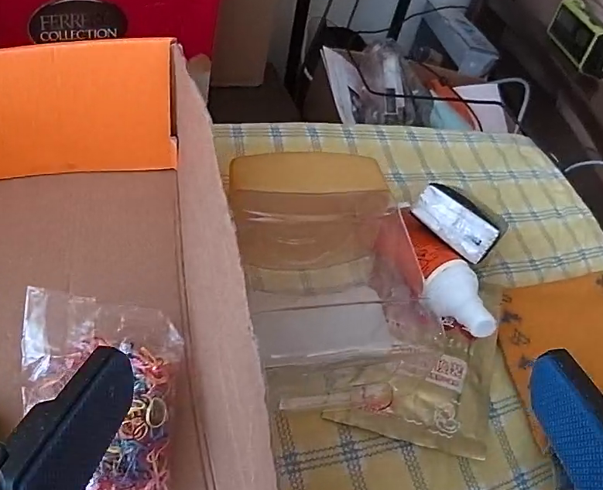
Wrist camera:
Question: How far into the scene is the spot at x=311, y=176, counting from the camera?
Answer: ~25.1 centimeters

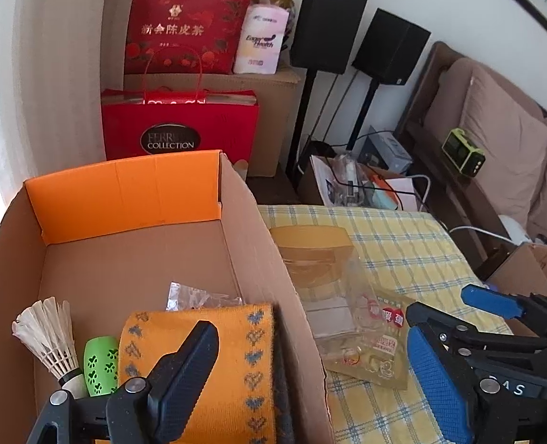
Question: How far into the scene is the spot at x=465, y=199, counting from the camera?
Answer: ~62.0 centimeters

